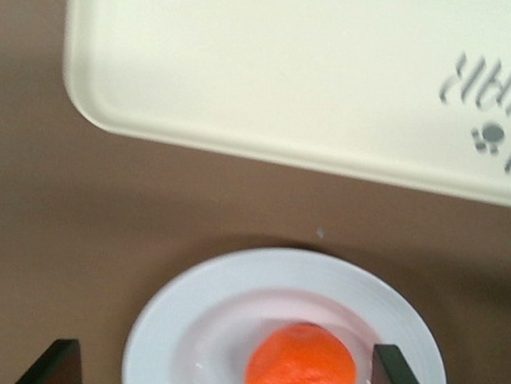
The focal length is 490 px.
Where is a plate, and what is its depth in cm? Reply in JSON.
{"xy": [193, 338], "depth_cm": 34.6}
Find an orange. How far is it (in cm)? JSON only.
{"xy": [300, 373], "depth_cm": 30.3}
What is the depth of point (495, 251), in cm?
32.8
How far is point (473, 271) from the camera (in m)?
0.33
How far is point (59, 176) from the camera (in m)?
0.34
